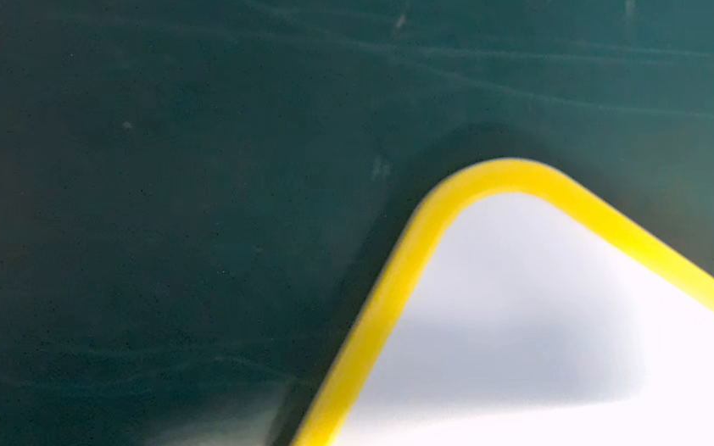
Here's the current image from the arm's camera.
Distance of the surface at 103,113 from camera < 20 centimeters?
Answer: yep
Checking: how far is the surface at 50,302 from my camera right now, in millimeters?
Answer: Looks like 89 millimeters.
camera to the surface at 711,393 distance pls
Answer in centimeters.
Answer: The camera is 12 centimeters from the surface at 711,393.
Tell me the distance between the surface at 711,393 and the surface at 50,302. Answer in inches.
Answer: About 5 inches.
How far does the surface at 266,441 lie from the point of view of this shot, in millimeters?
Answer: Approximately 100 millimeters.
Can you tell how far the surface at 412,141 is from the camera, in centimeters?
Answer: I'd estimate 10 centimeters.
